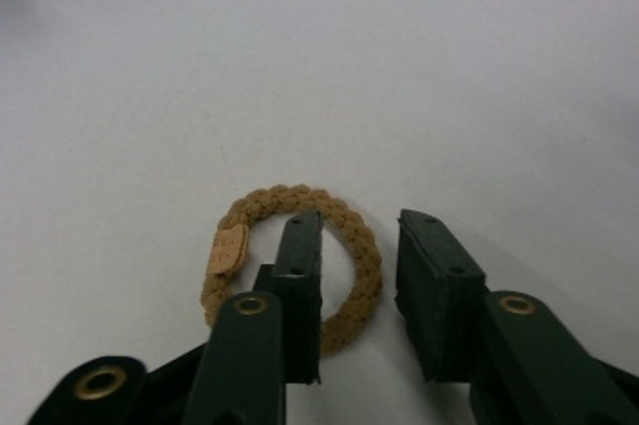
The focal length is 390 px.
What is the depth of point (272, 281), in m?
0.074
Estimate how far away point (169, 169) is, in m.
0.149
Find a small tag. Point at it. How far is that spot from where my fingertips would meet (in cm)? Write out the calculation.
Where the fingertips would meet: pixel (357, 247), depth ≈ 11.2 cm
Small tag: pixel (230, 239), depth ≈ 12.1 cm
Forward = object depth − fingertip depth = 12.1 − 11.2 = 0.9 cm
Right of the fingertips ≈ -3.8 cm
Down from the fingertips ≈ -0.2 cm
Straight-line distance = √(forward² + right² + down²) = √(0.9² + (-3.8)² + (-0.2)²) = 3.9 cm
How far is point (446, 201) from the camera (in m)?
0.125
